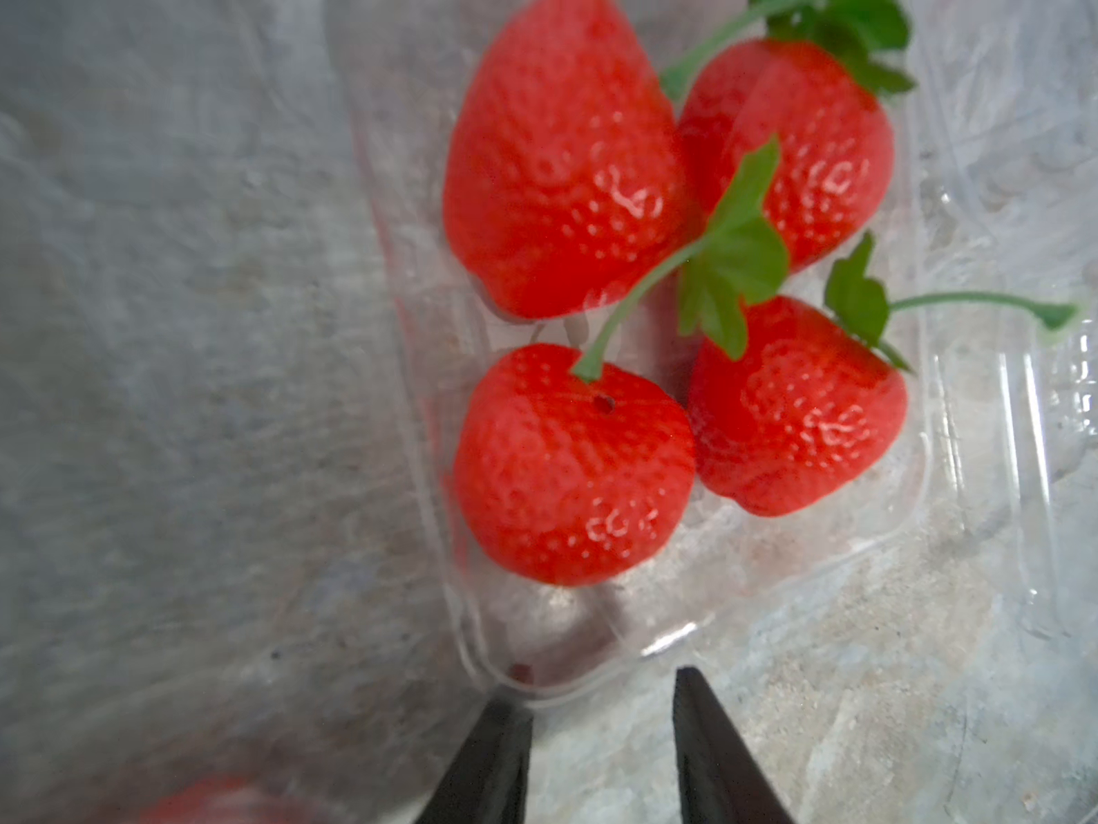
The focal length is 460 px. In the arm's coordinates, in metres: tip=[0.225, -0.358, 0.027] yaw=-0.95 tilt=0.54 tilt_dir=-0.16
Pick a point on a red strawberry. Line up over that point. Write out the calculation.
Red strawberry: pixel (571, 205)
Where the gripper would land: (583, 651)
Error right in the picture ≈ -0.012 m
Error up in the picture ≈ 0.081 m
Picture right, in the arm's axes = (cos(yaw), sin(yaw)) = (cos(-0.95), sin(-0.95)) = (0.582, -0.813)
Picture up, in the arm's axes = (-sin(yaw), cos(yaw)) = (0.813, 0.582)
Move = error right × picture right + error up × picture up = -0.012 × (0.582, -0.813) + 0.081 × (0.813, 0.582) = (0.059, 0.057) m
Goal = tip + move = (0.225, -0.358) + (0.059, 0.057) = (0.284, -0.301) m
Length of the move = √(0.059² + 0.057²) = 0.082 m
Lined up before moving (within 0.02 m)? 0.082 ≥ 0.02, so no
